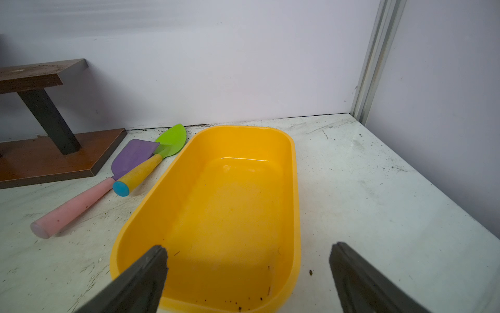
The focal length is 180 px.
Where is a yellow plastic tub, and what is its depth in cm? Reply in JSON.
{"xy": [219, 209], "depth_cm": 26.0}
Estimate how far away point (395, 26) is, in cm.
34.7
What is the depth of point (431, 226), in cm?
22.5
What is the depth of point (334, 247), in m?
0.09
